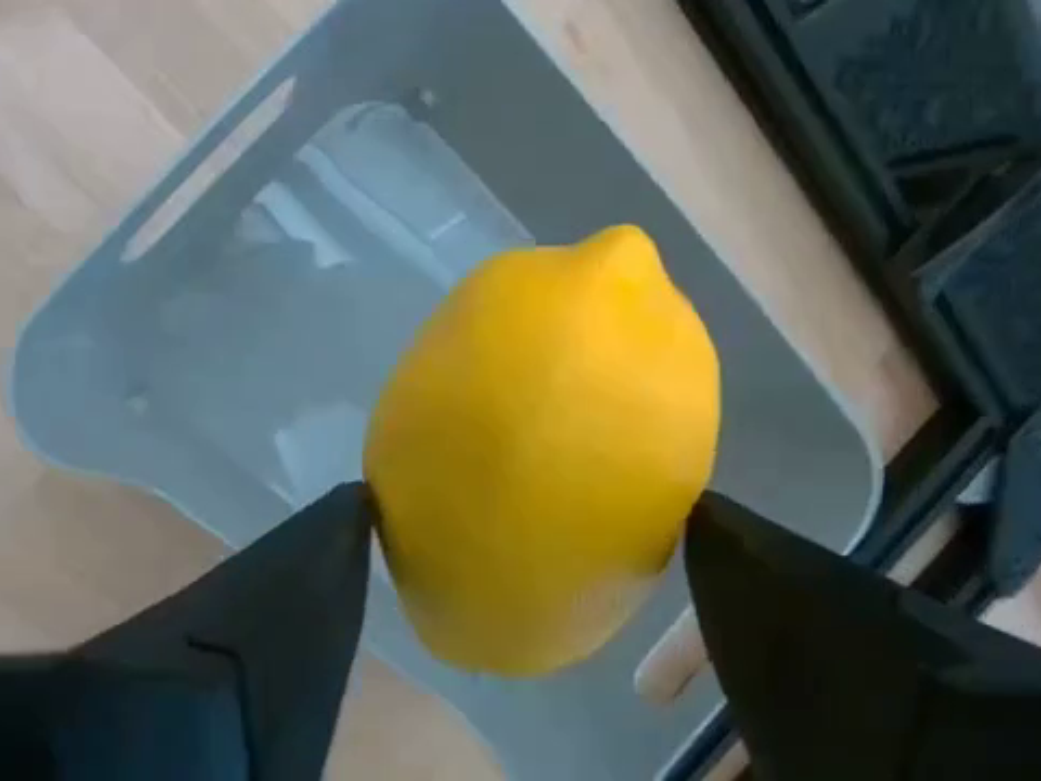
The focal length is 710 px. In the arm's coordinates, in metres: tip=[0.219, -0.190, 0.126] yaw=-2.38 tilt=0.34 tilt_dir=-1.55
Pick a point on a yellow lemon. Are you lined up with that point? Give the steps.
Yellow lemon: pixel (545, 443)
Going straight down, the gripper lands at: (538, 512)
Offset right in the picture ≈ -0.006 m
Offset up in the picture ≈ 0.014 m
Picture right, in the arm's axes = (cos(yaw), sin(yaw)) = (cos(-2.38), sin(-2.38)) = (-0.724, -0.690)
Picture up, in the arm's axes = (-sin(yaw), cos(yaw)) = (0.690, -0.724)
Move = offset right × picture right + offset up × picture up = -0.006 × (-0.724, -0.690) + 0.014 × (0.690, -0.724) = (0.014, -0.006) m
New position = tip + move = (0.219, -0.190) + (0.014, -0.006) = (0.233, -0.196) m
Length of the move = √(0.014² + (-0.006)²) = 0.015 m
Lined up (within 0.02 m)? 0.015 < 0.02, so yes
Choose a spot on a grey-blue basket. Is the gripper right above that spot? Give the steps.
Grey-blue basket: pixel (272, 326)
Going straight down, the gripper lands at: (538, 512)
Offset right in the picture ≈ -0.045 m
Offset up in the picture ≈ 0.027 m
Picture right, in the arm's axes = (cos(yaw), sin(yaw)) = (cos(-2.38), sin(-2.38)) = (-0.724, -0.690)
Picture up, in the arm's axes = (-sin(yaw), cos(yaw)) = (0.690, -0.724)
Move = offset right × picture right + offset up × picture up = -0.045 × (-0.724, -0.690) + 0.027 × (0.690, -0.724) = (0.051, 0.012) m
New position = tip + move = (0.219, -0.190) + (0.051, 0.012) = (0.270, -0.178) m
Length of the move = √(0.051² + 0.012²) = 0.052 m
Lined up (within 0.02 m)? 0.052 ≥ 0.02, so no
